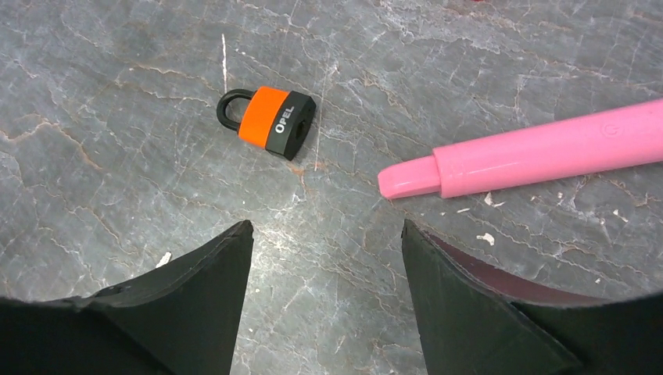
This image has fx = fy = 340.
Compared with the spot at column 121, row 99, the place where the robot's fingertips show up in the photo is lower.
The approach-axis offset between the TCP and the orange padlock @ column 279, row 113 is 102 mm.
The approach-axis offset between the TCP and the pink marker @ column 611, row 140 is 53 mm.
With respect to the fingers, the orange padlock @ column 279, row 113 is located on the left.
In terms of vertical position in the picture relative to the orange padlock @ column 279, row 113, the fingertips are further down.
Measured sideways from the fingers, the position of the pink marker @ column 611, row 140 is 152 mm to the right.
